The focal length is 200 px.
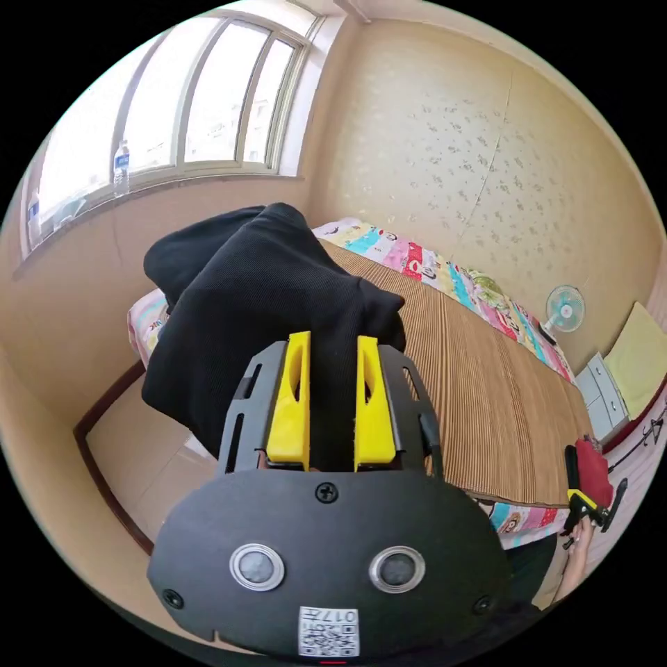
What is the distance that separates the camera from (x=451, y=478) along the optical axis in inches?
11.75

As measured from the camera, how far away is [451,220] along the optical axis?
151.3 centimetres

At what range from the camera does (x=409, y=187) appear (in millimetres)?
1494

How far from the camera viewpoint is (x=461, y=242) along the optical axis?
159.0cm

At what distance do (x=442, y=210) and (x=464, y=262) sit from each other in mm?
582

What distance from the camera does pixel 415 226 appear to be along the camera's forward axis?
1.699 m

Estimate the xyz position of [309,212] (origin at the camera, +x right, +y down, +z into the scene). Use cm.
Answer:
(-31.9, -145.9, 195.6)

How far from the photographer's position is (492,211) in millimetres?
1280

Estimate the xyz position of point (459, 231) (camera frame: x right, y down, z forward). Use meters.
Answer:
(1.210, -1.083, 1.537)

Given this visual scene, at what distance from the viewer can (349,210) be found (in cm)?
182.3

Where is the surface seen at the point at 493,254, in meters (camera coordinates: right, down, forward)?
(1.592, -0.874, 1.500)

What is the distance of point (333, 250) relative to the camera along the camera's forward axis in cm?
93.3

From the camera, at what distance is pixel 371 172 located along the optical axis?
1.523m
